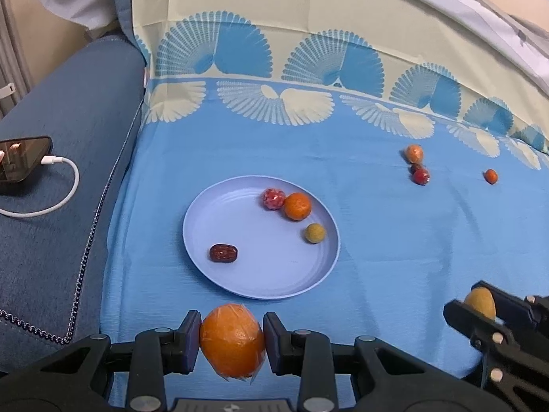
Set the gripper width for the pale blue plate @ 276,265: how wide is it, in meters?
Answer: I'd estimate 0.198 m.
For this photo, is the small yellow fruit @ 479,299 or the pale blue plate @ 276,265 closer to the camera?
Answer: Looks like the small yellow fruit.
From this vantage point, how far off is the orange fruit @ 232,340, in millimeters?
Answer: Its depth is about 126 mm.
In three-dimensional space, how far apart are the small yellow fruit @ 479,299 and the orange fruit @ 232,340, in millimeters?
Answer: Around 153 mm.
